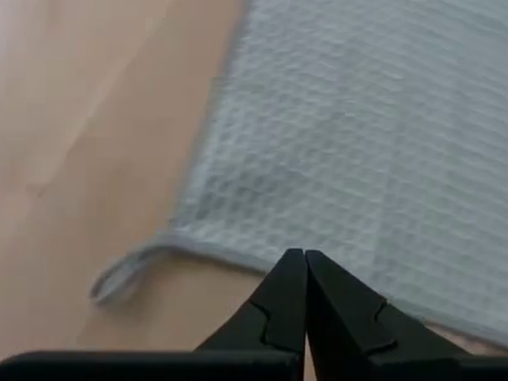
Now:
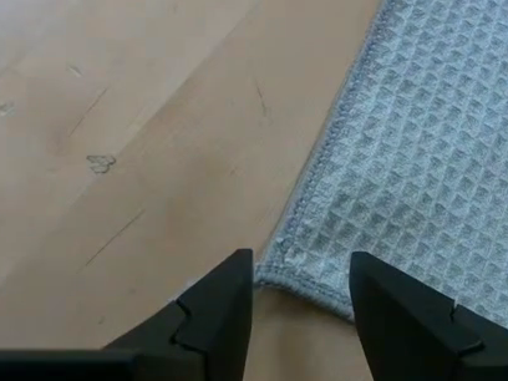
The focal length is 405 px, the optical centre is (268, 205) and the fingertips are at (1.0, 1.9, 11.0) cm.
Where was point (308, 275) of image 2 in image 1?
[195, 237]
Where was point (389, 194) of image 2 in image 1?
[249, 171]
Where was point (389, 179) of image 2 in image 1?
[248, 160]
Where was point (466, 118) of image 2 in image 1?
[306, 104]
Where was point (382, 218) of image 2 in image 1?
[246, 188]
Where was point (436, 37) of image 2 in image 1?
[275, 49]
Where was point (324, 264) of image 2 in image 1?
[206, 228]
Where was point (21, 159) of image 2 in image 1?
out of view
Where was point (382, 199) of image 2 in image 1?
[245, 175]
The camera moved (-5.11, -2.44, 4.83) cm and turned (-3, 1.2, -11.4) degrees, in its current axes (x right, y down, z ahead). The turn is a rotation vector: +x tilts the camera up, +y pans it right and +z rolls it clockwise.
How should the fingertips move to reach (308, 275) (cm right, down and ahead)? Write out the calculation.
Match in image 1: (195, 237)
Lens distortion: small
Without the rotation = (195, 237) rotated by (3, -1.2, 11.4) degrees = (184, 200)
Shift in x = 184 − 308 = -124 px
Pixels from centre = 184 − 268 = -84 px
Depth = (focal length × move right − pixels from centre × move ahead) ÷ shift = (405 × (-5.11) − (-84) × 4.83) ÷ (-124) = (-2069.55 − (-405.72)) ÷ (-124) = -1663.83 ÷ (-124) = 13.4 cm
Right of the camera = (x − centre x) × depth ÷ focal length = (308 − 268) × 13.4 ÷ 405 = 1.3 cm
Down from the camera = (y − centre y) × depth ÷ focal length = (275 − 205) × 13.4 ÷ 405 = 2.3 cm
Offset = (right, down, depth) − fingertips = (1.3, 2.3, 13.4) − (1.0, 1.9, 11.0) = (0.3, 0.4, 2.4) cm
If I closed now, would that point be between the fingertips? no
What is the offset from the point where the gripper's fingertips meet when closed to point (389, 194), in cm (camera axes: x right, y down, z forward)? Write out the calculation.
Match in image 1: (249, 171)
Lens distortion: small
Without the rotation = (249, 171) rotated by (3, -1.2, 11.4) degrees = (250, 146)
Shift in x = 250 − 389 = -139 px
Pixels from centre = 250 − 268 = -18 px
Depth = (focal length × move right − pixels from centre × move ahead) ÷ shift = (405 × (-5.11) − (-18) × 4.83) ÷ (-139) = (-2069.55 − (-86.94)) ÷ (-139) = -1982.61 ÷ (-139) = 14.3 cm
Right of the camera = (x − centre x) × depth ÷ focal length = (389 − 268) × 14.3 ÷ 405 = 4.3 cm
Down from the camera = (y − centre y) × depth ÷ focal length = (194 − 205) × 14.3 ÷ 405 = -0.4 cm
Offset = (right, down, depth) − fingertips = (4.3, -0.4, 14.3) − (1.0, 1.9, 11.0) = (3.3, -2.3, 3.3) cm
If I closed now, would that point be between the fingertips? no
